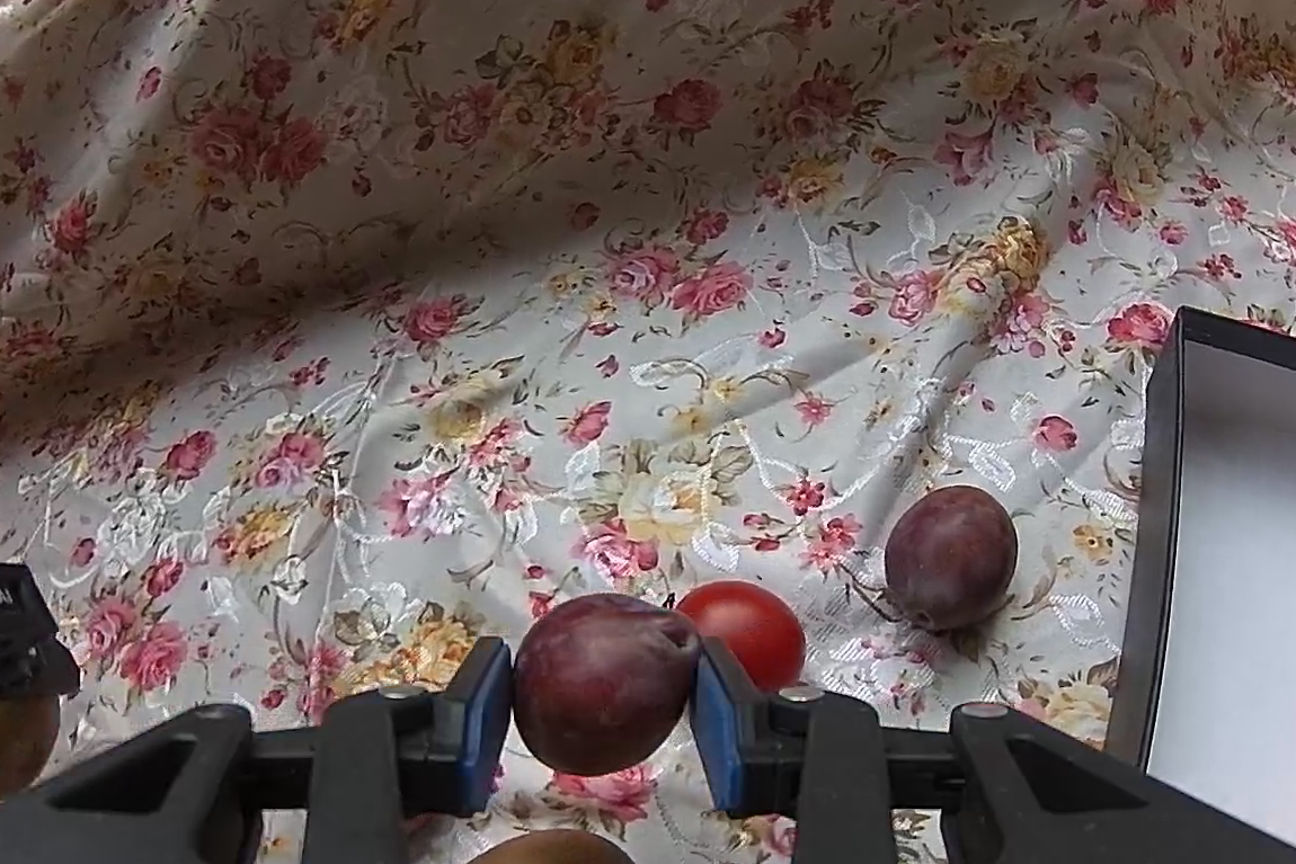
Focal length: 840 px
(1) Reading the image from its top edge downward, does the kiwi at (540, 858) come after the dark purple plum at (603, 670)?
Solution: yes
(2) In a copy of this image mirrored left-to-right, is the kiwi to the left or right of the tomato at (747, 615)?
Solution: right
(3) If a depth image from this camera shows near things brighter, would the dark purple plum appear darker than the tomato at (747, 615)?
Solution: no
